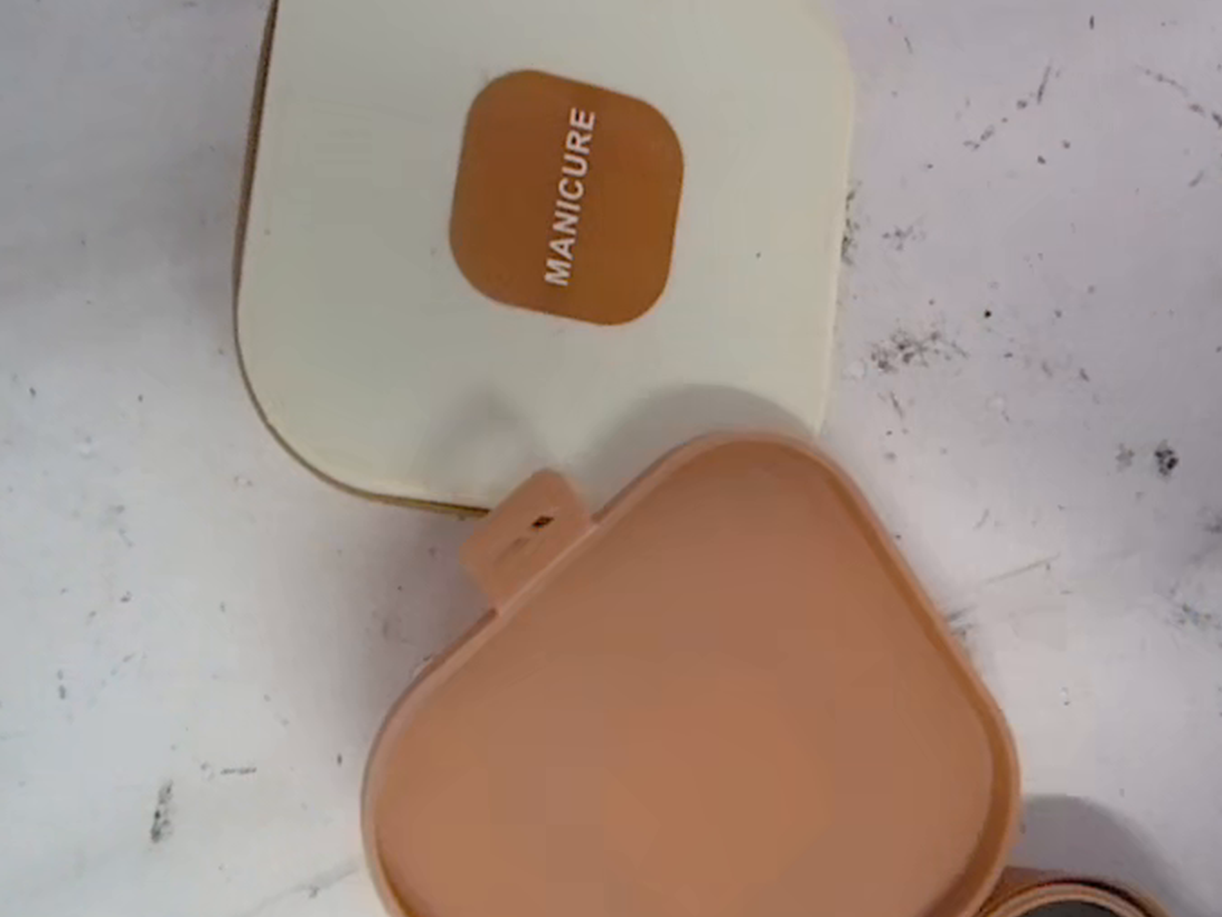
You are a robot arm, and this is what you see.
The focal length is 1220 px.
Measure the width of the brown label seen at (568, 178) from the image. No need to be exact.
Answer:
4 cm
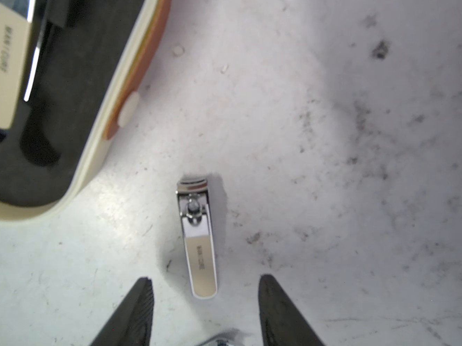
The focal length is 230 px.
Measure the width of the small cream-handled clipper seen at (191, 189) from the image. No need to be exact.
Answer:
1 cm
